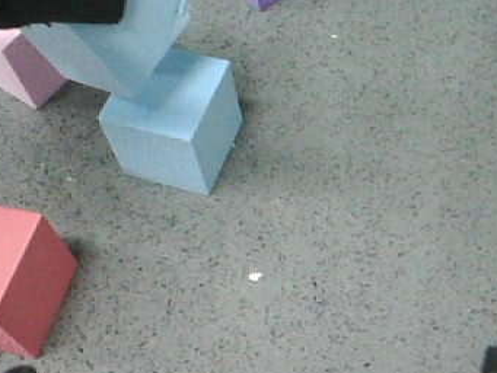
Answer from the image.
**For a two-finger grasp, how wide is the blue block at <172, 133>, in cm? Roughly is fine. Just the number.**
9

